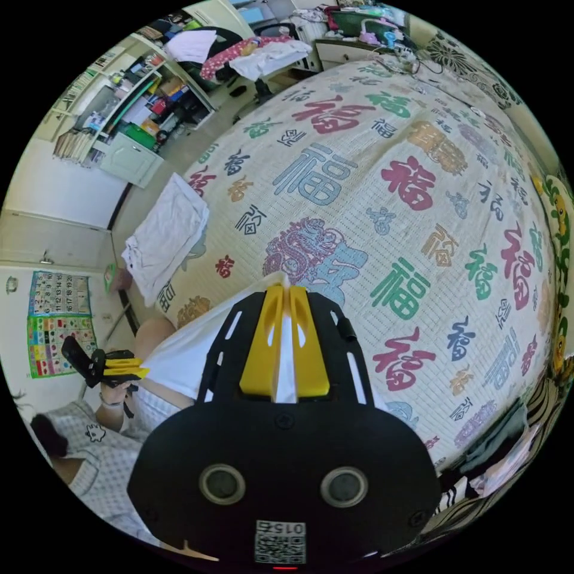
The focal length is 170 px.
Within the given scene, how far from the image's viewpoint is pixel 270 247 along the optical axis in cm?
32.3

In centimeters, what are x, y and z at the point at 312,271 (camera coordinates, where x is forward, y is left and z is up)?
(29.8, -4.4, 3.5)

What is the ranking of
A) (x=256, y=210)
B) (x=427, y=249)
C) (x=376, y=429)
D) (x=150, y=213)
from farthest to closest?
1. (x=150, y=213)
2. (x=256, y=210)
3. (x=427, y=249)
4. (x=376, y=429)

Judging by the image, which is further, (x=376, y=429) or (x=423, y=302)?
(x=423, y=302)

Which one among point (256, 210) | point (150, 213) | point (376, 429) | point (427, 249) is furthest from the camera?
point (150, 213)

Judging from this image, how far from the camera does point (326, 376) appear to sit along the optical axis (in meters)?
0.06

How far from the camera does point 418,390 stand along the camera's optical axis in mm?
231

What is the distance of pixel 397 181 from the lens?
0.25 meters

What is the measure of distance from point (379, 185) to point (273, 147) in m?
0.27

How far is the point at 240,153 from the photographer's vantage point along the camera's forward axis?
355 mm

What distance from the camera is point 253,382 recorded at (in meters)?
0.06

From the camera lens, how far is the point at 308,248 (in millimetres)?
302

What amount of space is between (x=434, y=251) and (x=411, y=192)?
127 millimetres

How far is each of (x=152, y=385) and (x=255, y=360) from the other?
0.49 m

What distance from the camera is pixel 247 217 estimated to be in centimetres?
33.9

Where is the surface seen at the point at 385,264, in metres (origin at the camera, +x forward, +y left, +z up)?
(0.264, -0.173, 0.046)

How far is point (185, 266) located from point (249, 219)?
21.0 centimetres

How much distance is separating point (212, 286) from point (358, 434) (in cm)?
38.0

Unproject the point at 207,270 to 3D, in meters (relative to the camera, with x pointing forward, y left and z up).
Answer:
(0.365, 0.188, 0.047)

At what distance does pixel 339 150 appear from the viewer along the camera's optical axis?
0.936 feet

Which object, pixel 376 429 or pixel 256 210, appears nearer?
pixel 376 429

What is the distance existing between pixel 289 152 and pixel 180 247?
364 mm

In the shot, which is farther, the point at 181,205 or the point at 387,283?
the point at 181,205
